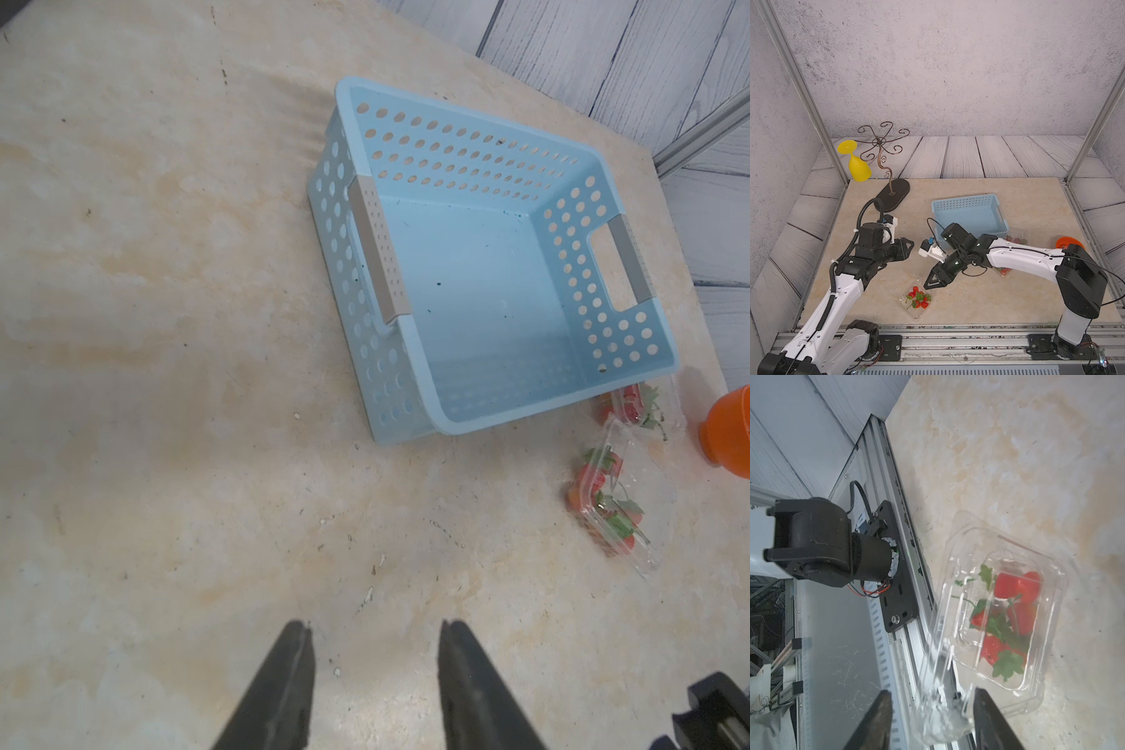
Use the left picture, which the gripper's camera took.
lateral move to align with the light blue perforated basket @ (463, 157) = right: 8.6 centimetres
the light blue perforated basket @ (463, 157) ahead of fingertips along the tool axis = 32.1 centimetres
